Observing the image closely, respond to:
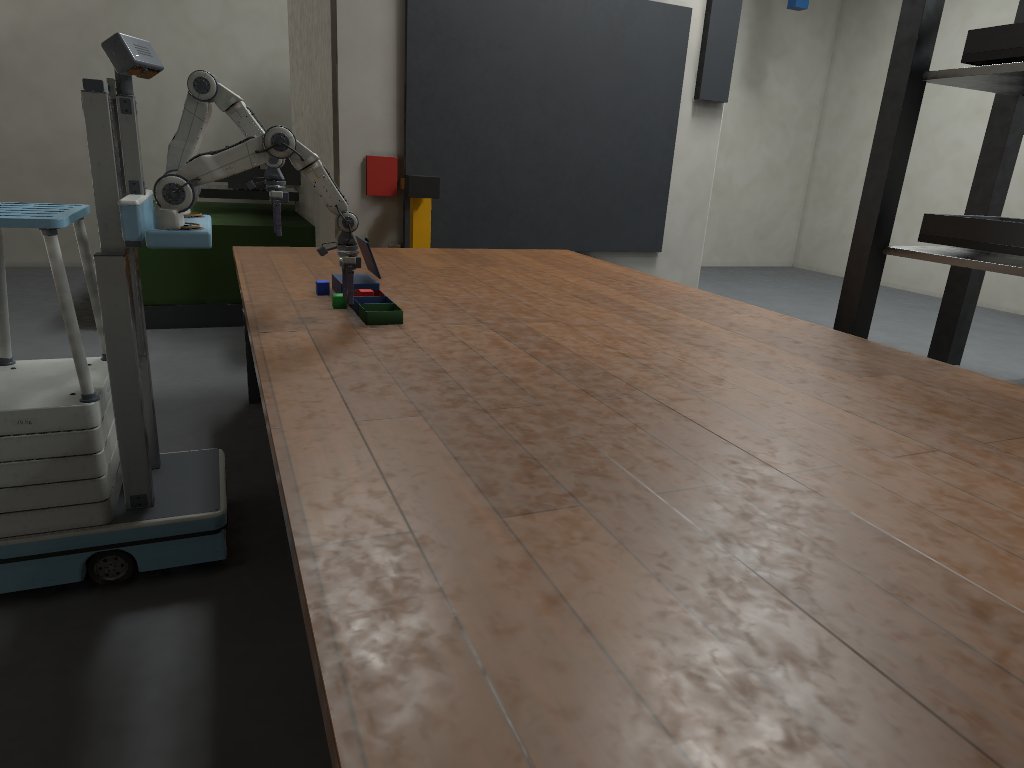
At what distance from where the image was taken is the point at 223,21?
7.21 metres

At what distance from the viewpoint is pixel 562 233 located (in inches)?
199.06

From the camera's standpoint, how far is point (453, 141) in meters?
4.54

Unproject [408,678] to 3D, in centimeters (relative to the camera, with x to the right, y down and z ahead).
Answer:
(-10.7, 30.4, 70.1)

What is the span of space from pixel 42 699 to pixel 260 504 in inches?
42.00

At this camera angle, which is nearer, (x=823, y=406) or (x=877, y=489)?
(x=877, y=489)

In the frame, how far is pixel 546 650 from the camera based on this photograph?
2.476 feet

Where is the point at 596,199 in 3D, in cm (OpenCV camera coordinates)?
(63.2, -138.0, 507.8)

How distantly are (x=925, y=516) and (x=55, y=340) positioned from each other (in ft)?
17.35

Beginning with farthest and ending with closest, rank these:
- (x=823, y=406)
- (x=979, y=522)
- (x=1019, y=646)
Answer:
1. (x=823, y=406)
2. (x=979, y=522)
3. (x=1019, y=646)

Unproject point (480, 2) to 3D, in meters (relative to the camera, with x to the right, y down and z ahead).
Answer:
(-0.201, -2.436, 4.334)

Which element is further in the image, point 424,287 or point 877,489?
point 424,287

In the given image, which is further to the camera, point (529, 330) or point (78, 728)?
point (529, 330)

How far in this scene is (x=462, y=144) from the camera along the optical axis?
456.8 centimetres

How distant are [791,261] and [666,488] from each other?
36.851 ft

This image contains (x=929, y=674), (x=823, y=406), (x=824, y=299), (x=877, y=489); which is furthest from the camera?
(x=824, y=299)

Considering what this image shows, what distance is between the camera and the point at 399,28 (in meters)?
4.25

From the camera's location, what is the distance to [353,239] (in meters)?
2.14

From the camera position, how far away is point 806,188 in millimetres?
10915

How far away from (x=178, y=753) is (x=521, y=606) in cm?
125.3

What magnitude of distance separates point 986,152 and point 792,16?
8.42 meters

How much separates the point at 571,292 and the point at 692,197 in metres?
3.03

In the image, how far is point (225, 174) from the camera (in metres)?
1.96
